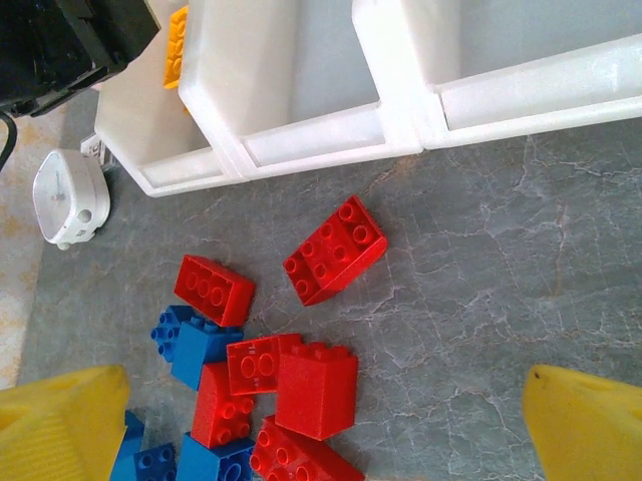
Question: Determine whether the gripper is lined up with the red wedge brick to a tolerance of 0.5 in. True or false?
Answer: false

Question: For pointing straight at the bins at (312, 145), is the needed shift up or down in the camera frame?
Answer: up

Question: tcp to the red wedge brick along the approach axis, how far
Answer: 4.8 in

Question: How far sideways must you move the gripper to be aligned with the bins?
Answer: left: 0.3 in

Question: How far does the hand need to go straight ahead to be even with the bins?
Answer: 5.8 in

